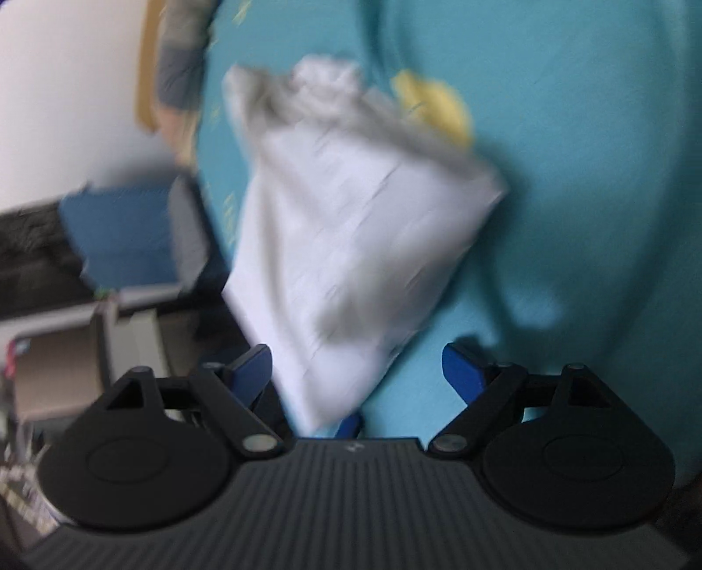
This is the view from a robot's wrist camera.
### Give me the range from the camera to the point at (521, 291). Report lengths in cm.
13.1 centimetres.

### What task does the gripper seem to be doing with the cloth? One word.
Folding

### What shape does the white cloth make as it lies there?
It's roughly a four-sided shape with uneven, rumpled edges.

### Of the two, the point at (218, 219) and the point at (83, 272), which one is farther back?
My answer is the point at (83, 272).

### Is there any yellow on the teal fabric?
Yes, a yellow patch.

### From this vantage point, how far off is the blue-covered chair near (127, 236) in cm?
The depth is 108.0 centimetres.

